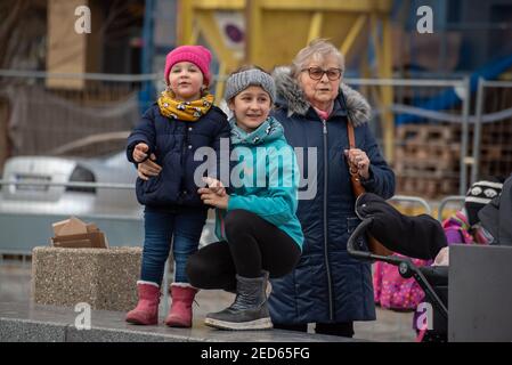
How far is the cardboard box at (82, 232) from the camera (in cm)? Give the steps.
Edge pixels: (51, 238), (106, 238)
Real size ≈ 31.4 cm
Apparent size = 106 − 51 = 55 px
Focal length ≈ 2270 px
Depth = focal length × real size ÷ apparent size = 2270 × 31.4 ÷ 55 = 1296.0 cm
